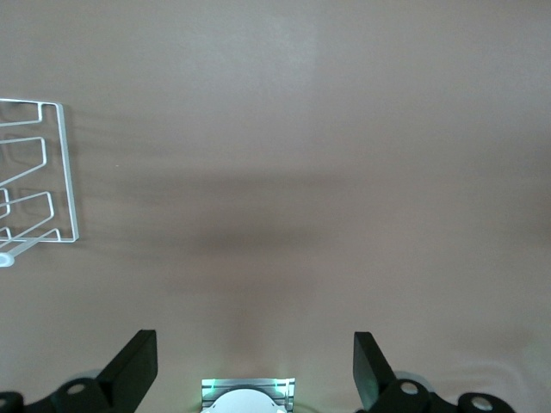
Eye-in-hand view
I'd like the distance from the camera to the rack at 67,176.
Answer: 53.8 centimeters
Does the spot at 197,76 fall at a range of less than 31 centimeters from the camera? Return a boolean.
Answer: false
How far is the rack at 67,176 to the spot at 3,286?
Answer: 25.1 centimeters
